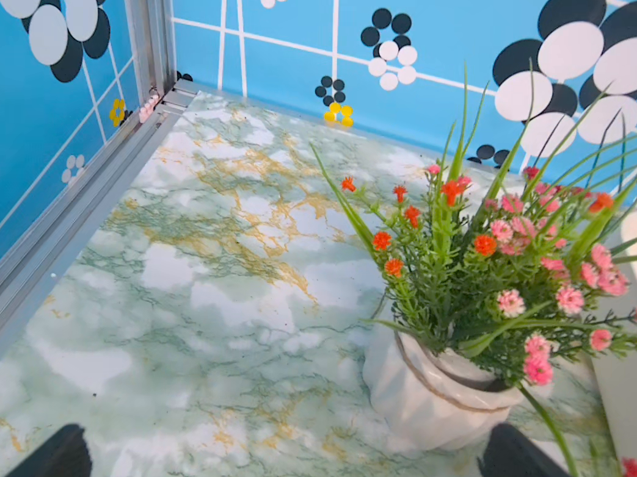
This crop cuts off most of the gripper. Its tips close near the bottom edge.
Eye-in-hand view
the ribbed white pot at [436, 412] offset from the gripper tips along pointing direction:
98 mm
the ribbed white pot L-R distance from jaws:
right 90 mm
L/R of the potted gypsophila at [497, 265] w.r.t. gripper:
right
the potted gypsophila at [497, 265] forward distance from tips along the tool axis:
96 mm
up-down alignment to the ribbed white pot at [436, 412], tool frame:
down 111 mm
